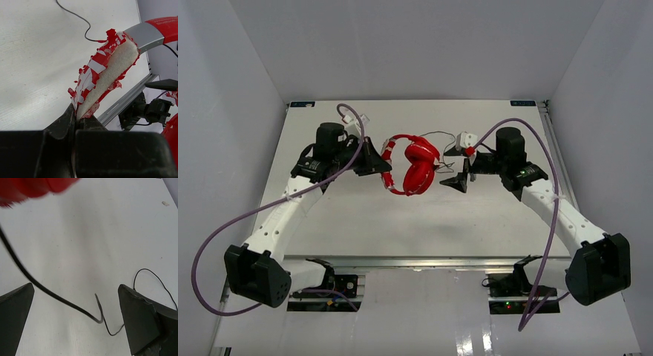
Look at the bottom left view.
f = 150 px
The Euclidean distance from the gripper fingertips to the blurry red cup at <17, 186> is 3.8 in.
